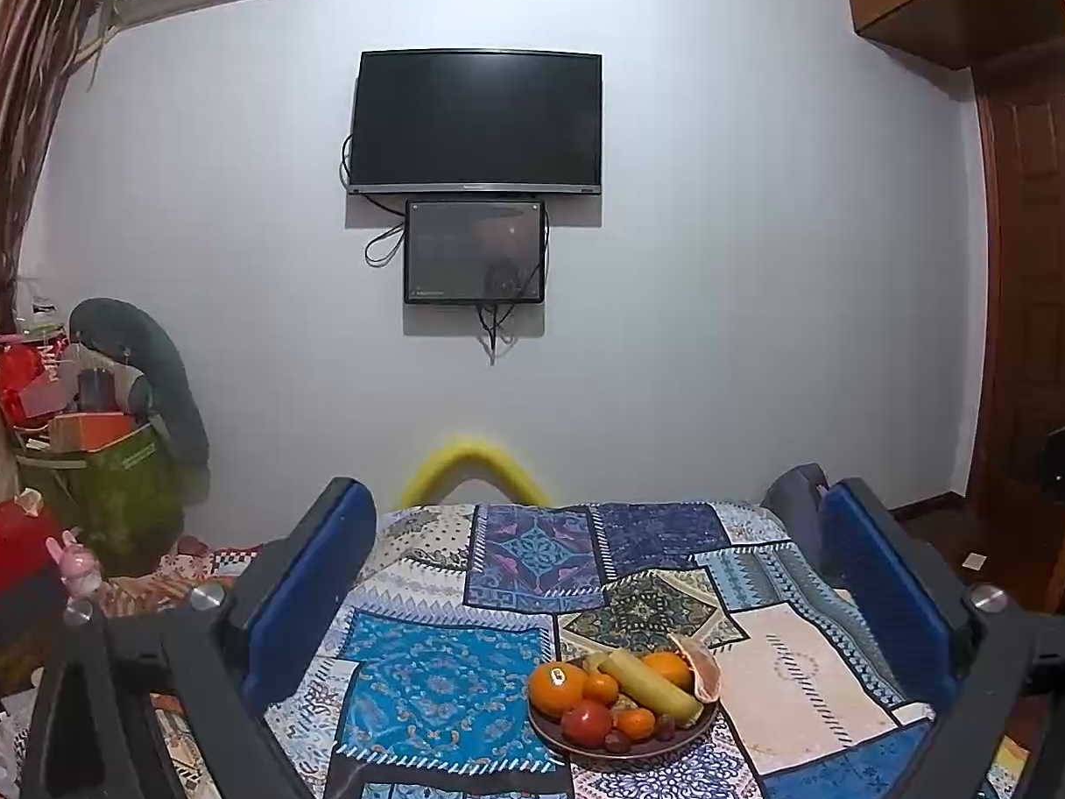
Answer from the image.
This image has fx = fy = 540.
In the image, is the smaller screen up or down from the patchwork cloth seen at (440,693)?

Up.

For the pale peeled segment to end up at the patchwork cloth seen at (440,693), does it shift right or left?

Left.

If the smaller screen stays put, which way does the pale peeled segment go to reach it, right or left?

Left.

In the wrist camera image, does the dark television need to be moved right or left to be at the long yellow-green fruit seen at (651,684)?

Right.

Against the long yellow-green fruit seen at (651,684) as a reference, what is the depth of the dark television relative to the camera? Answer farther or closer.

Farther.

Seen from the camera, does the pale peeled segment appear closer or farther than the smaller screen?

Closer.

